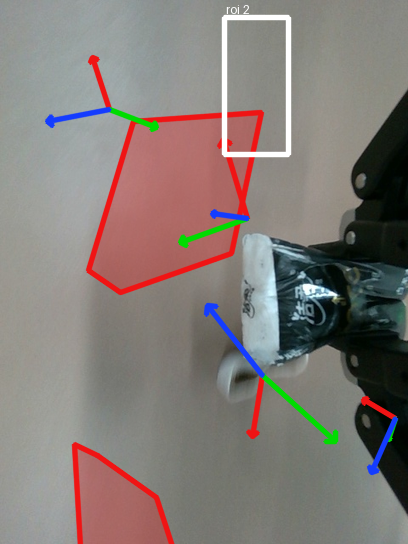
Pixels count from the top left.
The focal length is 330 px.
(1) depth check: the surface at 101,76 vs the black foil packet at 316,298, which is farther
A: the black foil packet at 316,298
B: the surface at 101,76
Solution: B: the surface at 101,76
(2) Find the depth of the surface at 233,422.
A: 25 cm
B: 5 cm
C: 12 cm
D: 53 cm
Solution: A: 25 cm
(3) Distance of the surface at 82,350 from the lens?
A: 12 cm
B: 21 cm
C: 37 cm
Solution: B: 21 cm
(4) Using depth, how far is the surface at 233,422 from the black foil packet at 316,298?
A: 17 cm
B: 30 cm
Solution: A: 17 cm
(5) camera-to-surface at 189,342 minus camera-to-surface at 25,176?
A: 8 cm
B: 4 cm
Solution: B: 4 cm
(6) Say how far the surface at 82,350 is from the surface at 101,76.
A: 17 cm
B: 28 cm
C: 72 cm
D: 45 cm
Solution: A: 17 cm
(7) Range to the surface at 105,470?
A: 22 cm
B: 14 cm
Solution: A: 22 cm
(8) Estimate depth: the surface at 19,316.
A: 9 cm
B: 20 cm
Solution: B: 20 cm
